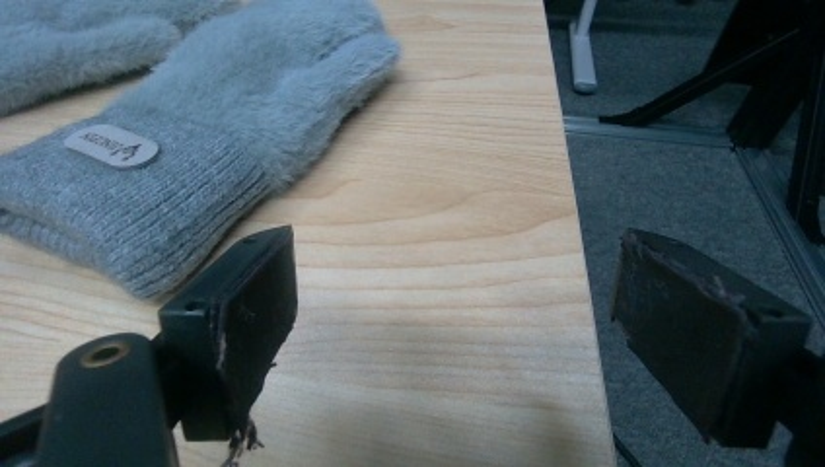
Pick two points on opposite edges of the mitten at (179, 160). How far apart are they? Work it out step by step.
True size ≈ 17.6 cm
Edge pixels: (45, 248), (382, 28)
Apparent size = sqrt((382 - 45)^2 + (248 - 28)^2) = 402 px
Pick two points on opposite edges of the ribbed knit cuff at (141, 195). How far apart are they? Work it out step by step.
True size ≈ 7.1 cm
Edge pixels: (32, 144), (222, 233)
Apparent size = sqrt((222 - 32)^2 + (233 - 144)^2) = 210 px
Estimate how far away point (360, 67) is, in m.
0.20
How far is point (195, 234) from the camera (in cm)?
13.7
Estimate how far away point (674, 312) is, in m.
0.08
